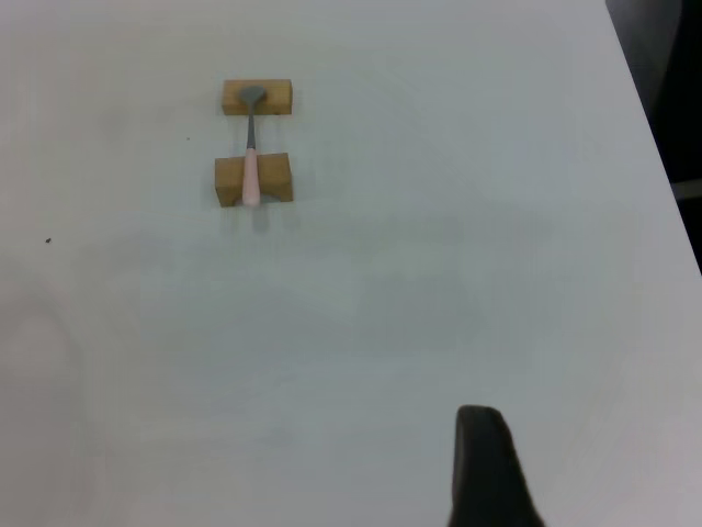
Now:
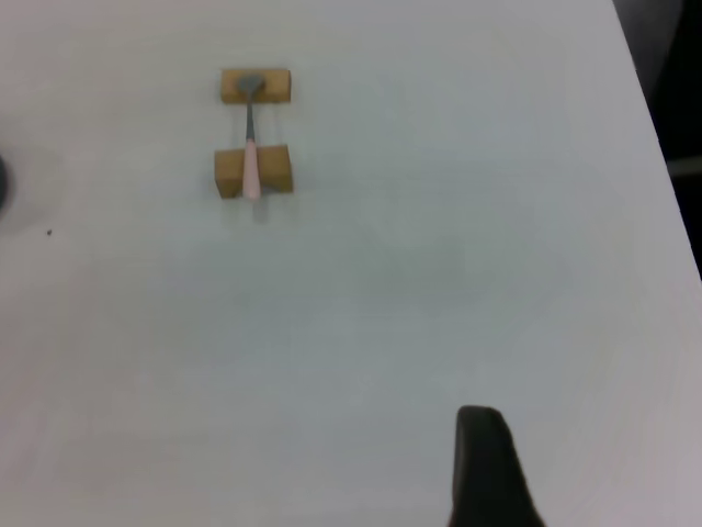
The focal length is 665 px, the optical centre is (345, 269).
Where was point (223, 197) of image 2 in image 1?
[222, 204]
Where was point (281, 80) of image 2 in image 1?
[282, 92]
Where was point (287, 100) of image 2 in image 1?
[289, 112]
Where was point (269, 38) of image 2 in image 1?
[271, 53]
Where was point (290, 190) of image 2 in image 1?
[290, 199]
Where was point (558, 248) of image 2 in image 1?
[564, 257]
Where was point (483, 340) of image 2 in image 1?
[488, 349]
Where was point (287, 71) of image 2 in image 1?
[289, 83]
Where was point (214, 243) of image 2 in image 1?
[213, 250]
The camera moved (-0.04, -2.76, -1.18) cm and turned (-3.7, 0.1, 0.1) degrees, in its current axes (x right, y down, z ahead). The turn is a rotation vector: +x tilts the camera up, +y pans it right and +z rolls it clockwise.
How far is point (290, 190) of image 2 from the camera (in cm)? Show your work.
Match in image 1: (290, 199)
Lens distortion: small
Corrected for the turn = (290, 199) rotated by (3.7, -0.1, -0.1) degrees = (288, 155)
Shift in y = 155 - 190 = -35 px
Pixels from centre = 155 - 269 = -114 px
Depth = (focal length × move down - pixels from centre × move ahead) / shift = (665 × (-2.76) - (-114) × (-1.18)) / (-35) = (-1835.4 - 134.52) / (-35) = -1969.92 / (-35) = 56.3 cm
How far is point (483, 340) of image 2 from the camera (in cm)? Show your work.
Match in image 1: (488, 349)
Lens distortion: small
Corrected for the turn = (488, 349) rotated by (3.7, -0.1, -0.1) degrees = (486, 305)
Shift in y = 305 - 340 = -35 px
Pixels from centre = 305 - 269 = 36 px
Depth = (focal length × move down - pixels from centre × move ahead) / shift = (665 × (-2.76) - 36 × (-1.18)) / (-35) = (-1835.4 - (-42.48)) / (-35) = -1792.92 / (-35) = 51.2 cm
